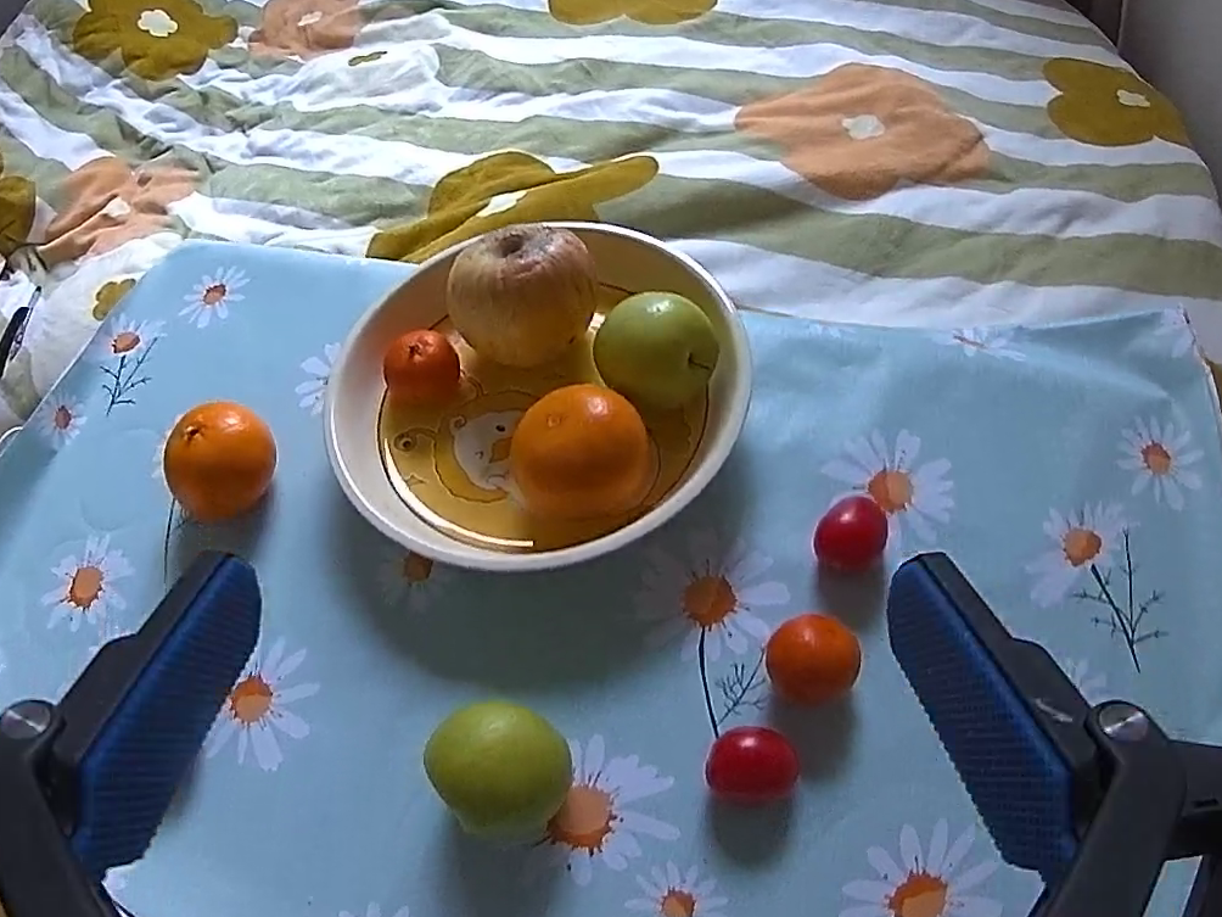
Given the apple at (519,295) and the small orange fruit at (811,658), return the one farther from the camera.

apple

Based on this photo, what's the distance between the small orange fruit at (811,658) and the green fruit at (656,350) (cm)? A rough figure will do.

14

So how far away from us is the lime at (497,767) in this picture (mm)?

217

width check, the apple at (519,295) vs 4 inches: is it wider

No.

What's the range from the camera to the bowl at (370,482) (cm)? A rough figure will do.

33

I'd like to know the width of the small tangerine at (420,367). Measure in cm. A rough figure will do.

4

